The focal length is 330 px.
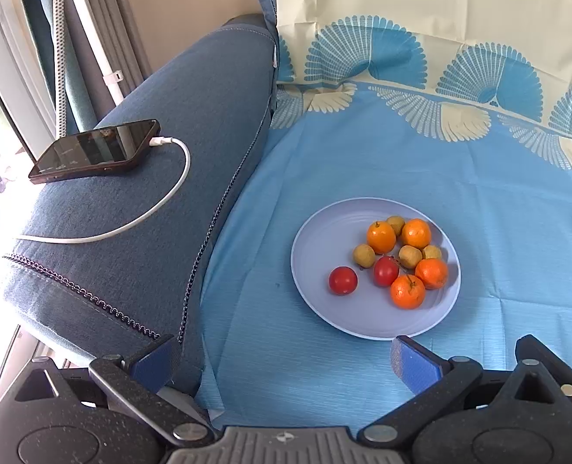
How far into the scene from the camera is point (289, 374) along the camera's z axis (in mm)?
298

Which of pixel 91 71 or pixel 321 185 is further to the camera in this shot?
pixel 91 71

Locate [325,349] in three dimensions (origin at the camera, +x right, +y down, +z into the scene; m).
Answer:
(0.040, 0.119, 0.312)

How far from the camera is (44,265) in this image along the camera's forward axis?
0.211 m

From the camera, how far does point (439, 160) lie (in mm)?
489

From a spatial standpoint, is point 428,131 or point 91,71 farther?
point 91,71

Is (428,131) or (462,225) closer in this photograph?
(462,225)

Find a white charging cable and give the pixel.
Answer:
(145, 216)

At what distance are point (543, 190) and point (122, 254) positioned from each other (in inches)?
24.53

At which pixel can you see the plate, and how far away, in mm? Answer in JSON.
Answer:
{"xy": [319, 248], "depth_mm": 380}

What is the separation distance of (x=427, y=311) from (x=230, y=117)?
0.353 meters

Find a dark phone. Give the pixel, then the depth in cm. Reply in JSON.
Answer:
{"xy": [95, 152], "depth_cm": 28.5}

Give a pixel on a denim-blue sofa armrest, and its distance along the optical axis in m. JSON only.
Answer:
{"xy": [145, 239], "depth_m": 0.265}

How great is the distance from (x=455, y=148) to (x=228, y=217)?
409 mm

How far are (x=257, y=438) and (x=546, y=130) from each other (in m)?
0.813

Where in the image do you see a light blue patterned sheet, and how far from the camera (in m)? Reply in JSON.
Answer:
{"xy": [493, 239], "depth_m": 0.383}

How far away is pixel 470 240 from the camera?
0.387 m

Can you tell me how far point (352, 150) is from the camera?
0.511m

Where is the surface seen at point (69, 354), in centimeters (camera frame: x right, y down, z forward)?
(-20.3, 10.9, 23.7)

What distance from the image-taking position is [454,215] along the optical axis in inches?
16.36

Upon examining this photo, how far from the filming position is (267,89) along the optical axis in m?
0.574

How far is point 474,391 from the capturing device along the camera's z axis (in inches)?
2.99
